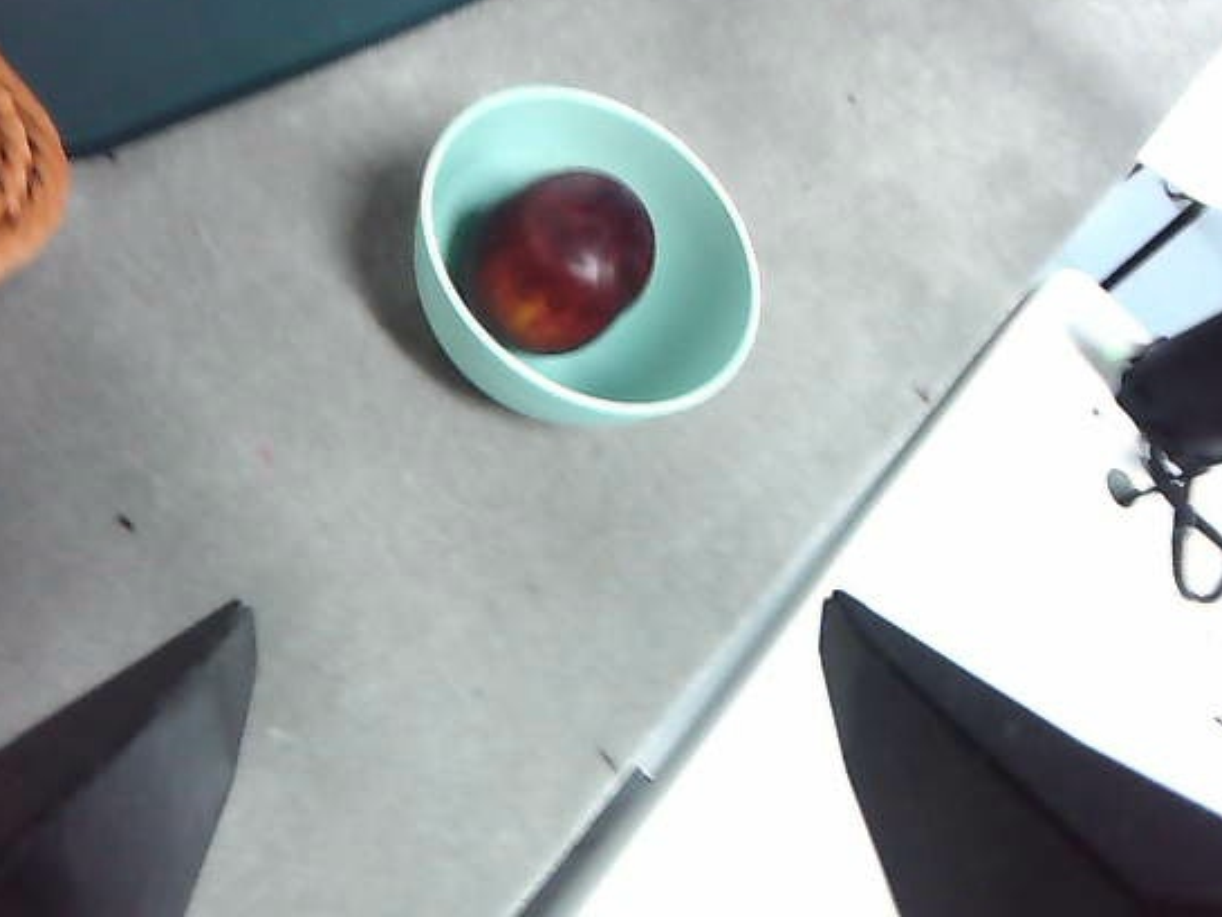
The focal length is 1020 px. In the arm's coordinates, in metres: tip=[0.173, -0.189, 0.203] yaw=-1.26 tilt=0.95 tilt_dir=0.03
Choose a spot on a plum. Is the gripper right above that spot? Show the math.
Plum: pixel (566, 258)
Spot straight below the gripper: (297, 827)
Gap right in the image ≈ 0.055 m
Gap up in the image ≈ 0.162 m
Image right, in the arm's axes = (cos(yaw), sin(yaw)) = (cos(-1.26), sin(-1.26)) = (0.306, -0.952)
Image up, in the arm's axes = (-sin(yaw), cos(yaw)) = (0.952, 0.306)
Move = gap right * image right + gap up * image up = 0.055 * (0.306, -0.952) + 0.162 * (0.952, 0.306) = (0.171, -0.003) m
New position = tip + move = (0.173, -0.189) + (0.171, -0.003) = (0.344, -0.192) m
Length of the move = sqrt(0.171^2 + (-0.003)^2) = 0.171 m
Lined up (within 0.02 m)? 0.171 >= 0.02, so no
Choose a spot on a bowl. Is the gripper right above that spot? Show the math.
Bowl: pixel (693, 368)
Spot straight below the gripper: (297, 827)
Gap right in the image ≈ 0.107 m
Gap up in the image ≈ 0.141 m
Image right, in the arm's axes = (cos(yaw), sin(yaw)) = (cos(-1.26), sin(-1.26)) = (0.306, -0.952)
Image up, in the arm's axes = (-sin(yaw), cos(yaw)) = (0.952, 0.306)
Move = gap right * image right + gap up * image up = 0.107 * (0.306, -0.952) + 0.141 * (0.952, 0.306) = (0.167, -0.059) m
New position = tip + move = (0.173, -0.189) + (0.167, -0.059) = (0.340, -0.248) m
Length of the move = sqrt(0.167^2 + (-0.059)^2) = 0.177 m
Lined up (within 0.02 m)? 0.177 >= 0.02, so no
